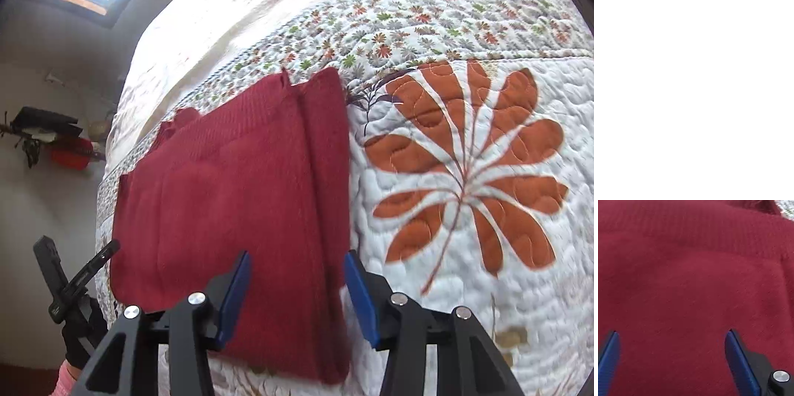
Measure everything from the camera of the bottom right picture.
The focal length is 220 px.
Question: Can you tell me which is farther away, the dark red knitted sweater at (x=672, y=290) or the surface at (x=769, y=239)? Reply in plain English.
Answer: Out of the dark red knitted sweater at (x=672, y=290) and the surface at (x=769, y=239), the one further from the camera is the surface at (x=769, y=239).

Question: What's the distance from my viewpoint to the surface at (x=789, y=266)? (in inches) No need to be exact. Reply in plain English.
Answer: The distance from the camera to the surface at (x=789, y=266) is 9 inches.

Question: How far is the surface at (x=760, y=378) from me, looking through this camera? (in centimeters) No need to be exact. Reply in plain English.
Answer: The camera is separated from the surface at (x=760, y=378) by 8 centimeters.

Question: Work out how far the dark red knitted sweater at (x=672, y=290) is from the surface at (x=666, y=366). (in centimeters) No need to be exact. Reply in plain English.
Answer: Going straight from the dark red knitted sweater at (x=672, y=290) to the surface at (x=666, y=366) covers 7 centimeters.

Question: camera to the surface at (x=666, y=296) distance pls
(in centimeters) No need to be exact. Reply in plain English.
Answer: The surface at (x=666, y=296) has a depth from the camera of 19 centimeters.

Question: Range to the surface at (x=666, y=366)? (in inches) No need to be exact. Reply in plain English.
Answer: The camera sees the surface at (x=666, y=366) at a depth of 6 inches.

